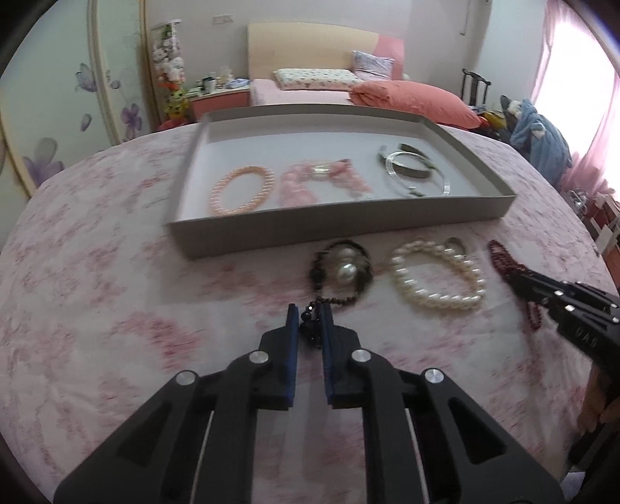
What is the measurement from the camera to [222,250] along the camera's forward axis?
0.148 meters

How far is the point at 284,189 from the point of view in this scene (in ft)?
0.603

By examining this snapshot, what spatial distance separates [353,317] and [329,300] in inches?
0.68

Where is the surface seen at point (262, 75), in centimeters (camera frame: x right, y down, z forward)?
(-39.6, -151.2, 158.8)

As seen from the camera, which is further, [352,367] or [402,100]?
[402,100]

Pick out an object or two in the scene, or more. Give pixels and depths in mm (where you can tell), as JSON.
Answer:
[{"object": "black strand", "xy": [341, 268]}, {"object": "tray", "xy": [349, 225], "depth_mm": 157}]

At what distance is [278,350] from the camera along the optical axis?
8.1 centimetres

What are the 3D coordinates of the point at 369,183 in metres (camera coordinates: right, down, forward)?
(0.057, -0.065, 0.212)

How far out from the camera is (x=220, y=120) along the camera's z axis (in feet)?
0.829

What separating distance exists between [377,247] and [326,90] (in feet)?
5.745

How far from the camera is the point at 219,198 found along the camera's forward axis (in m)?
0.186

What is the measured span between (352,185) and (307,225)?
75mm

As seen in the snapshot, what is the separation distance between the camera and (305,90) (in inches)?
55.69

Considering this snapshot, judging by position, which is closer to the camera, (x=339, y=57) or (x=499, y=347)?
(x=499, y=347)

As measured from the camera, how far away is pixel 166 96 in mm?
1389

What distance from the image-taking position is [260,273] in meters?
0.146

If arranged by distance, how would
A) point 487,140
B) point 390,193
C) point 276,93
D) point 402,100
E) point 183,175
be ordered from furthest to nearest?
point 276,93, point 402,100, point 487,140, point 390,193, point 183,175

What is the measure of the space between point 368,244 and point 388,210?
0.093 feet
